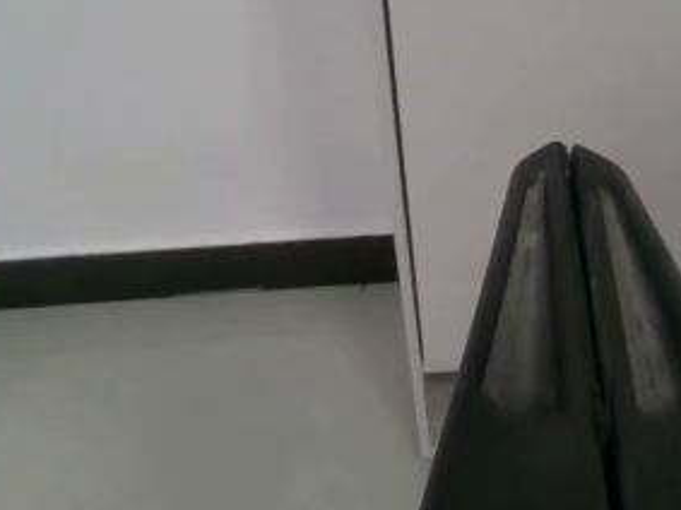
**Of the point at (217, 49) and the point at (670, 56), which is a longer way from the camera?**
The point at (217, 49)

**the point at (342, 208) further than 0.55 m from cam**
Yep

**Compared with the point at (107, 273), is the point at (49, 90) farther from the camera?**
Nope

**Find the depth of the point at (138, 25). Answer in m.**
Approx. 0.793 m

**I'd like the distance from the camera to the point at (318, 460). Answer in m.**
Approx. 0.827 m

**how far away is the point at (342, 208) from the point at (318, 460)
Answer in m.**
Approx. 0.283 m

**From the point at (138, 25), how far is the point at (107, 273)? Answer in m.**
Approx. 0.326 m

